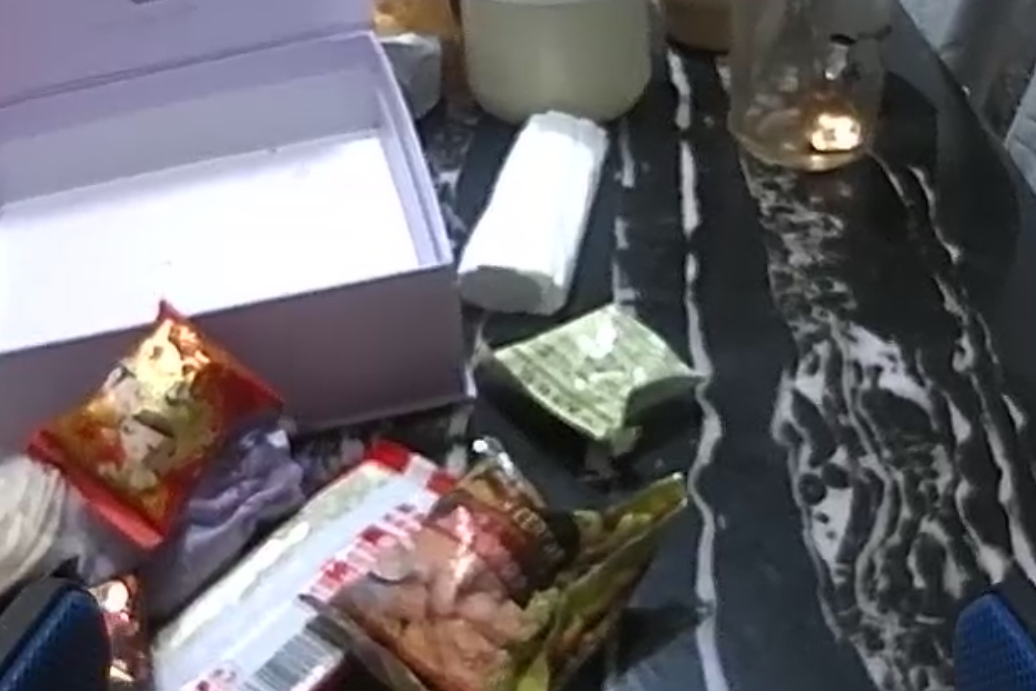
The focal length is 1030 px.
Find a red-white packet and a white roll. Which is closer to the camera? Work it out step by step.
Red-white packet: pixel (256, 656), depth: about 26.6 cm
White roll: pixel (539, 214), depth: about 42.4 cm
Compare the depths: 26.6 < 42.4
Closer to the camera: red-white packet
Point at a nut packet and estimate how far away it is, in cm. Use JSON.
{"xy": [469, 611], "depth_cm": 23.8}
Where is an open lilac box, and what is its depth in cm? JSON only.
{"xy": [165, 224], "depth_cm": 46.7}
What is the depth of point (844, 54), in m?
0.439
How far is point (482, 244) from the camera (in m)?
0.406
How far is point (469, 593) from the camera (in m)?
0.241
